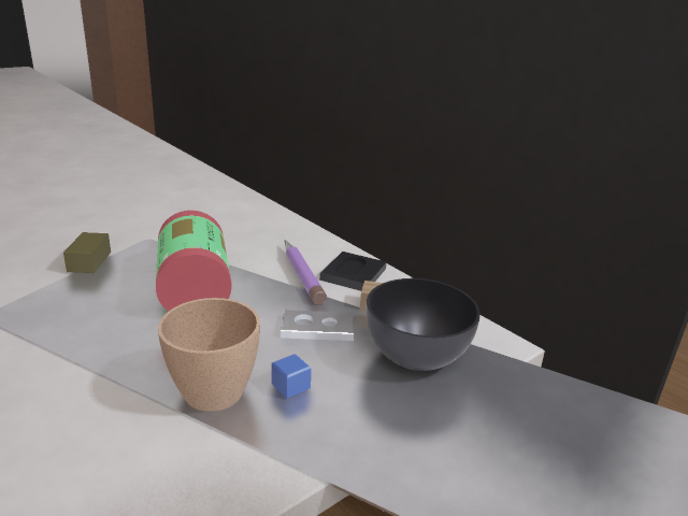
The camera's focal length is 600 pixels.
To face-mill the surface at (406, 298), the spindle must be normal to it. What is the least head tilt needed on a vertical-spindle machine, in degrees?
77 degrees.
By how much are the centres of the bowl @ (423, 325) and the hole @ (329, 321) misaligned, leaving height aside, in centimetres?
8.7 cm.
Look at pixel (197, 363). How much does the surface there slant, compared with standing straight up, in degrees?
4 degrees.
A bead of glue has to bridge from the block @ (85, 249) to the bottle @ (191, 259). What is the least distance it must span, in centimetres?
6.7 cm.
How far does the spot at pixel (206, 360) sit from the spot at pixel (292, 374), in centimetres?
7.7 cm.
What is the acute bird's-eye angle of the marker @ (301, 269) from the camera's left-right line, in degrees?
71 degrees.
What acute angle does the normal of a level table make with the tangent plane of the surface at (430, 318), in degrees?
34 degrees.
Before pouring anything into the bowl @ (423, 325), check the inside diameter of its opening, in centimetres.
9.2 cm.
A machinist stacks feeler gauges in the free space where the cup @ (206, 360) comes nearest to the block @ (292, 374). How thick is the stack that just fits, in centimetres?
1.5 cm.
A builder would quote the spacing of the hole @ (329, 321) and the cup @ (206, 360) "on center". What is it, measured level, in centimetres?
13.4 cm.
